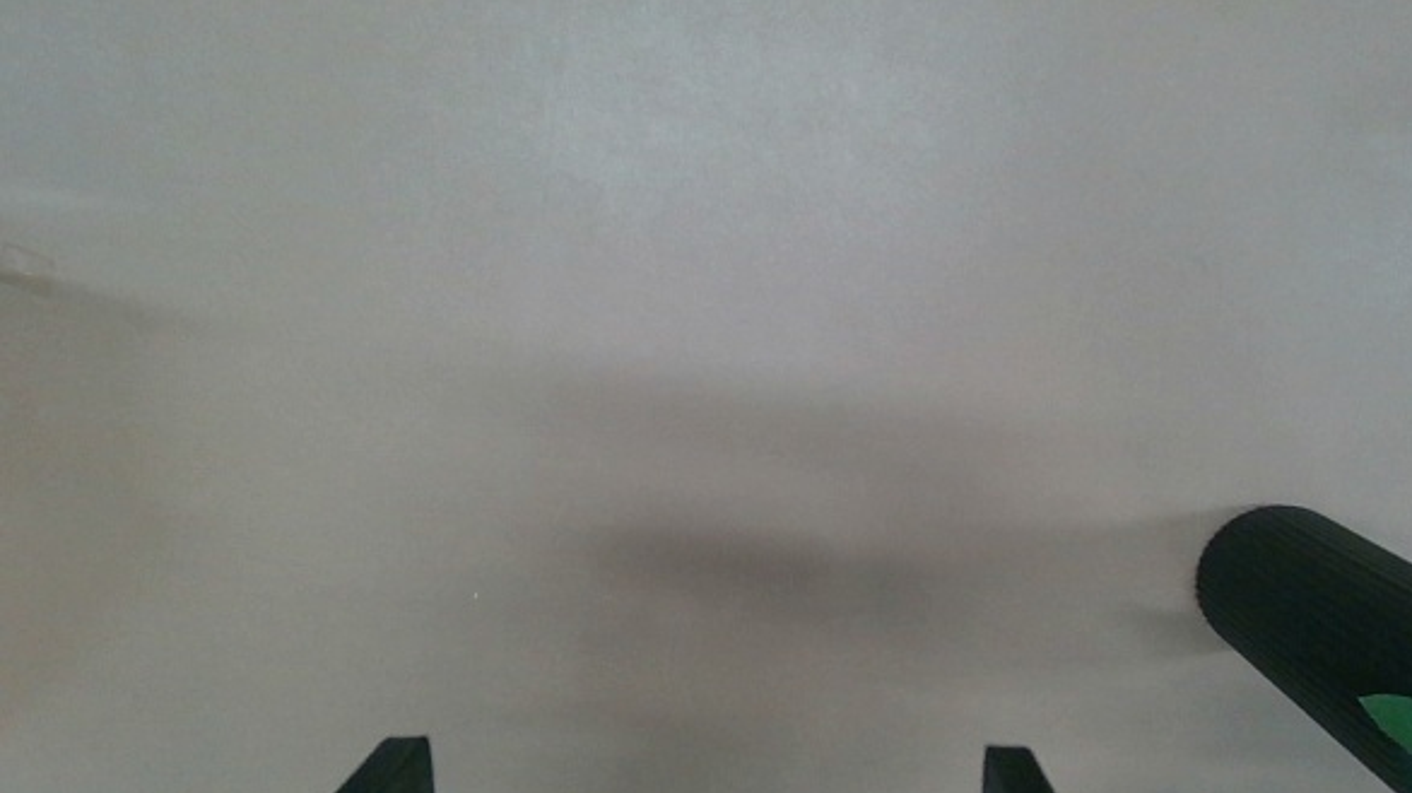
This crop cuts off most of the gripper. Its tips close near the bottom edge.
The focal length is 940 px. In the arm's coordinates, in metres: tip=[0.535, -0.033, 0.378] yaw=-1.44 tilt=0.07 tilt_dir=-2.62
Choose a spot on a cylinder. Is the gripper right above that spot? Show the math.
Cylinder: pixel (1350, 625)
Going straight down, the gripper lands at: (734, 410)
Gap right in the picture: about 0.291 m
Gap up in the picture: about -0.088 m
Picture right, in the arm's axes = (cos(yaw), sin(yaw)) = (cos(-1.44), sin(-1.44)) = (0.130, -0.991)
Picture up, in the arm's axes = (-sin(yaw), cos(yaw)) = (0.991, 0.130)
Move = gap right * picture right + gap up * picture up = 0.291 * (0.130, -0.991) + (-0.088) * (0.991, 0.130) = (-0.049, -0.300) m
New position = tip + move = (0.535, -0.033) + (-0.049, -0.300) = (0.486, -0.333) m
Length of the move = sqrt((-0.049)^2 + (-0.300)^2) = 0.304 m
Lined up (within 0.02 m)? 0.304 >= 0.02, so no
